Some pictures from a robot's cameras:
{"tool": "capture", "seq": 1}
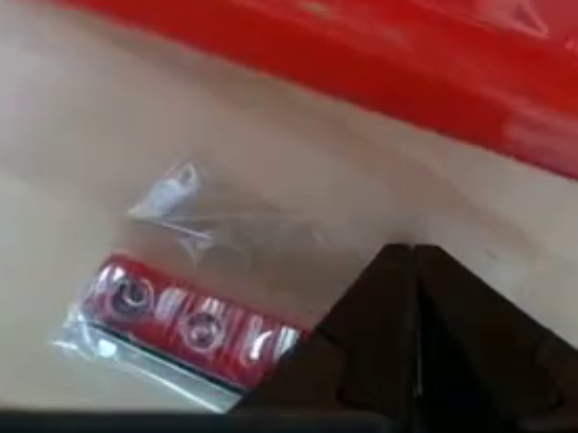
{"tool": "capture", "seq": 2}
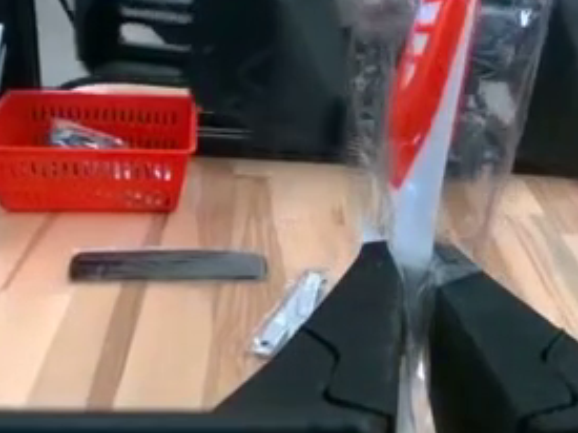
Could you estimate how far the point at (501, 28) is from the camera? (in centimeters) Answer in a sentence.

The distance from the camera to the point at (501, 28) is 8.7 cm.

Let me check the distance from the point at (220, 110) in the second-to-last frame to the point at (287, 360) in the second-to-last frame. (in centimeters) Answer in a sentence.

The distance from the point at (220, 110) in the second-to-last frame to the point at (287, 360) in the second-to-last frame is 4.2 cm.

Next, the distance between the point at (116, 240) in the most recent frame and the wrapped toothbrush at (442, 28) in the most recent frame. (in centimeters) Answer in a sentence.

The direct distance between the point at (116, 240) in the most recent frame and the wrapped toothbrush at (442, 28) in the most recent frame works out to 42.9 cm.

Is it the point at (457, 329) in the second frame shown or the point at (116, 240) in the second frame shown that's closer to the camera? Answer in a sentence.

The point at (457, 329) in the second frame shown and the point at (116, 240) in the second frame shown differ in depth, and the closer of them is the point at (457, 329) in the second frame shown.

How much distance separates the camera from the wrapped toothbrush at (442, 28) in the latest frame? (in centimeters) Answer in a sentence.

The distance from the camera to the wrapped toothbrush at (442, 28) in the latest frame comes out to 8.7 cm.

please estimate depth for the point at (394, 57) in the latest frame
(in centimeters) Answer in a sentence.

The range from the camera to the point at (394, 57) in the latest frame is 9.4 cm.

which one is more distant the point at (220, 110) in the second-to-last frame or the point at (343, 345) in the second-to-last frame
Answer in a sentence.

In terms of distance to the camera, between the point at (220, 110) in the second-to-last frame and the point at (343, 345) in the second-to-last frame the larger belongs to the point at (220, 110) in the second-to-last frame.

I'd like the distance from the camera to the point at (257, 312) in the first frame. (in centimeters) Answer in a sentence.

The camera is separated from the point at (257, 312) in the first frame by 10.5 cm.

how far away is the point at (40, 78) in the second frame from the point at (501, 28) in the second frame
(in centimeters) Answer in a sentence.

As the crow flies, the point at (501, 28) in the second frame to the point at (40, 78) in the second frame is 56.6 cm.

